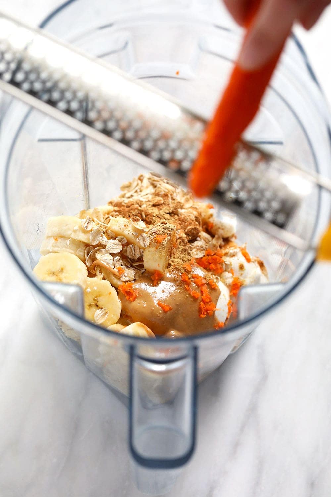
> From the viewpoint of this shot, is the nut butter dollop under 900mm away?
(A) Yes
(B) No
(A) Yes
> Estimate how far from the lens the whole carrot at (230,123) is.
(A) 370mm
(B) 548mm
(A) 370mm
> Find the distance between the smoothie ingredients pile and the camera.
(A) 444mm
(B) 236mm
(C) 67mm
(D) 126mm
(A) 444mm
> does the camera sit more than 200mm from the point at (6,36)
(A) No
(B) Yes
(B) Yes
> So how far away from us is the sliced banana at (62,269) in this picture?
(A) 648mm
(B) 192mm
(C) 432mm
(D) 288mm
(C) 432mm
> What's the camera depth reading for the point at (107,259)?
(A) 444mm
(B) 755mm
(A) 444mm
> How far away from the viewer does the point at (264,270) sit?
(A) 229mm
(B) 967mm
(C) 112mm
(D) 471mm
(D) 471mm
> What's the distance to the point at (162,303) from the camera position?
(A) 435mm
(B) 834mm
(A) 435mm
